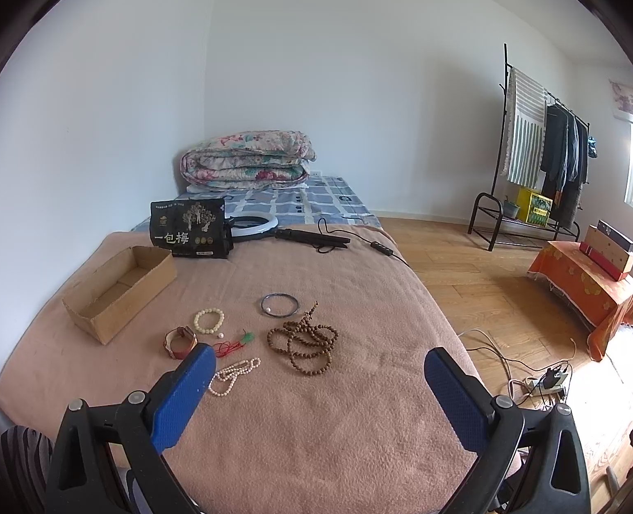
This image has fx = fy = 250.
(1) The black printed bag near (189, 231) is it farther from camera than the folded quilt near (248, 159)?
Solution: no
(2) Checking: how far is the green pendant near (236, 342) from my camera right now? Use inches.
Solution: 14.4 in
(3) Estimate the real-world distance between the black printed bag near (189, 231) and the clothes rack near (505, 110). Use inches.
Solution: 83.2 in
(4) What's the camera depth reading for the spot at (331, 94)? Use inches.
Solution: 59.6 in
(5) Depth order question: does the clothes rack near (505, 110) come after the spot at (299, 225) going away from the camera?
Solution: yes
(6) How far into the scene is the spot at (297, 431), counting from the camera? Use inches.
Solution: 9.8 in
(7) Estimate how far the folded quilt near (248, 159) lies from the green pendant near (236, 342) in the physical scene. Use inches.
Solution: 44.8 in
